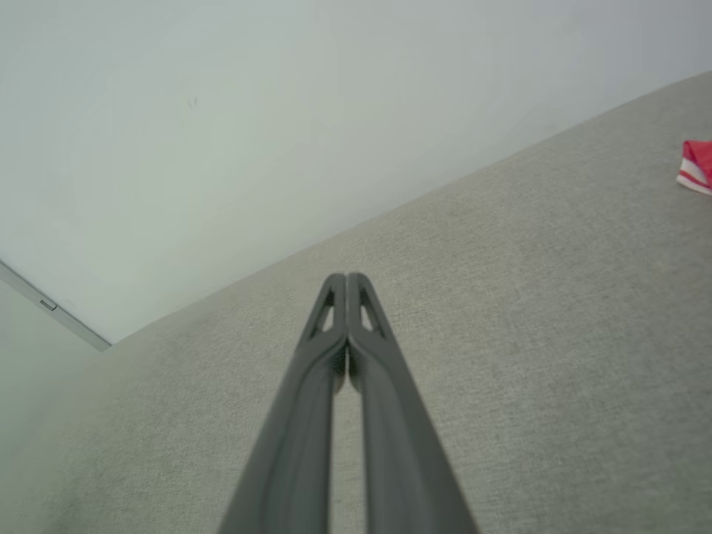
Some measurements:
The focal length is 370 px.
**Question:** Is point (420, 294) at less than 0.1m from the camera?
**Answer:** no

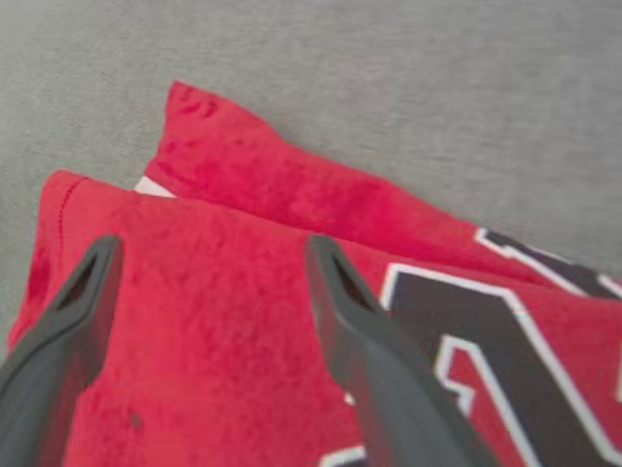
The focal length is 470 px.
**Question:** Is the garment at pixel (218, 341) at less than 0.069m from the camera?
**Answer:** no

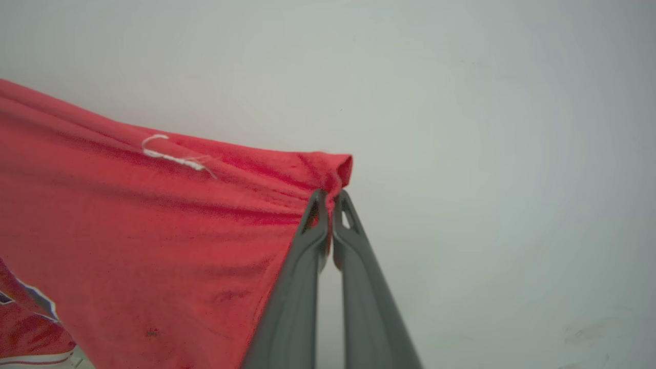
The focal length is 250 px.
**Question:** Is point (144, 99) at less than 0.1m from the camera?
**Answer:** no

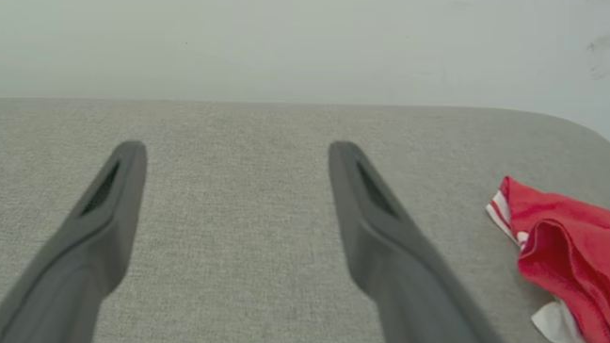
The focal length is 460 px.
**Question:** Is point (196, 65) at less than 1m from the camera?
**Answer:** yes

